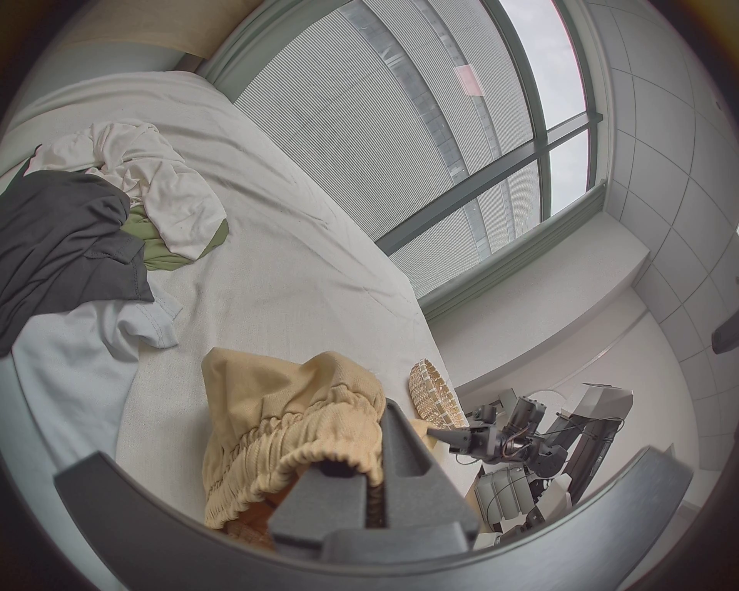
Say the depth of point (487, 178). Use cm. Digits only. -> 117.8
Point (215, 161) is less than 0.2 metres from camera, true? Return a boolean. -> False
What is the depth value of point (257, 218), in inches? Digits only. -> 15.7
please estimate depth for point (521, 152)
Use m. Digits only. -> 1.064
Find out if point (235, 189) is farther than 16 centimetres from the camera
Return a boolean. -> True
